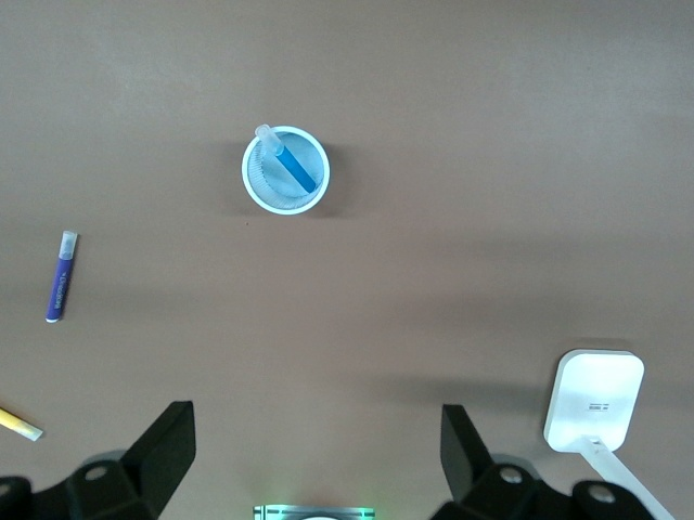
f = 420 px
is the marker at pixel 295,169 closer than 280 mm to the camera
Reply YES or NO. NO.
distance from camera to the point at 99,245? Depth: 549 mm.
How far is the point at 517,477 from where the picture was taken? Roughly 103 mm from the viewpoint.
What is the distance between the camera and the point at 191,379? That's 605 mm.
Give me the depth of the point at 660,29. 489 mm from the camera.
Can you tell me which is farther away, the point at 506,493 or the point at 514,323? The point at 514,323 is further.
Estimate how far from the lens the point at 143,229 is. Estimated at 544 mm.
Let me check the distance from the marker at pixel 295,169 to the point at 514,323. It comes to 368 mm.
